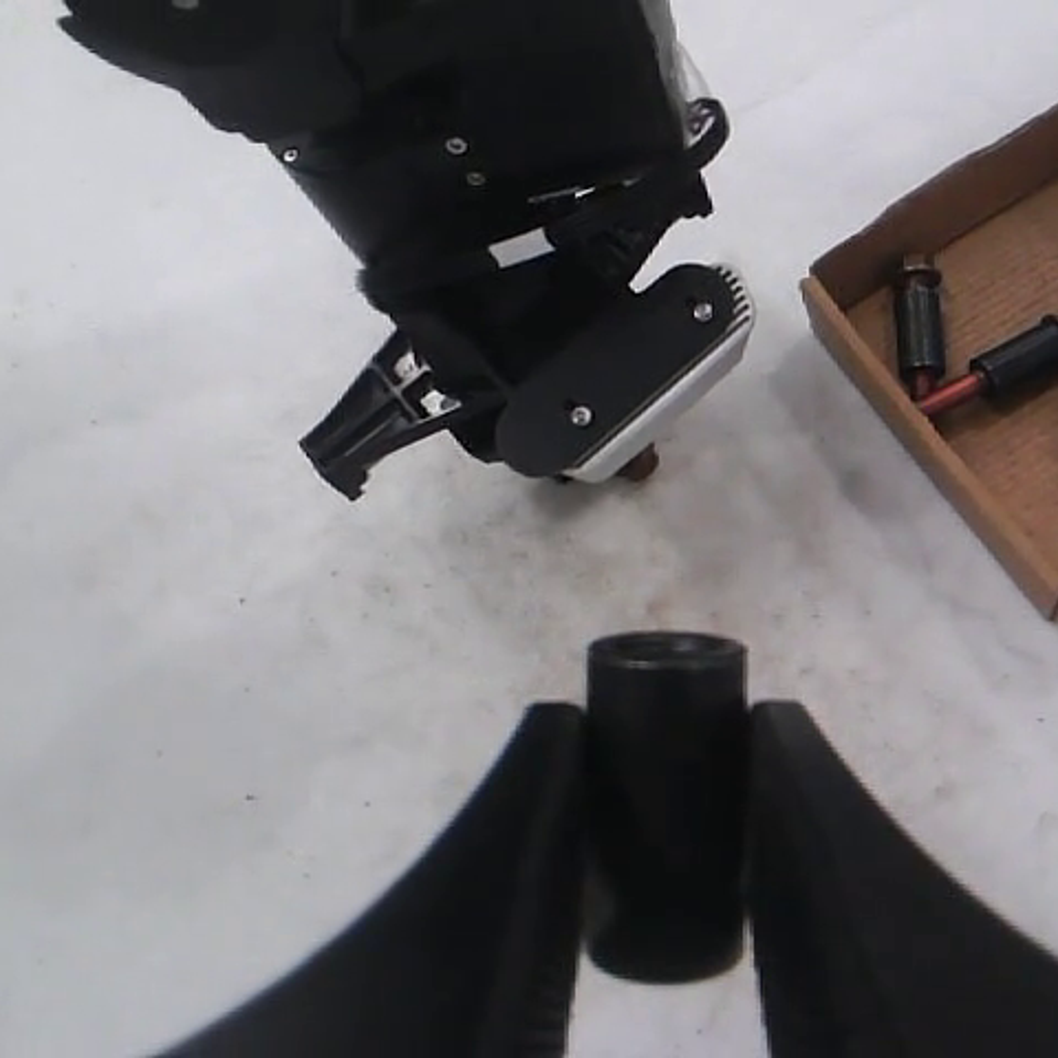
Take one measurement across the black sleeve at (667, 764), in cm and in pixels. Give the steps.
True size ≈ 3.5 cm
Opposite edges: (667, 631), (667, 984)
Size in pixels = 984 − 631 = 353 px
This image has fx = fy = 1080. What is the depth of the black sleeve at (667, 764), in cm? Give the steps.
Depth = focal length × true size ÷ size in pixels = 1080 × 3.5 ÷ 353 = 10.7 cm
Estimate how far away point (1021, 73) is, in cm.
47.3
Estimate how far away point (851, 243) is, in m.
0.42
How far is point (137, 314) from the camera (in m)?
0.51
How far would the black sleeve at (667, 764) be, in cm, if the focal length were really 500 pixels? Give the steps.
Depth = focal length × true size ÷ size in pixels = 500 × 3.5 ÷ 353 = 5.0 cm
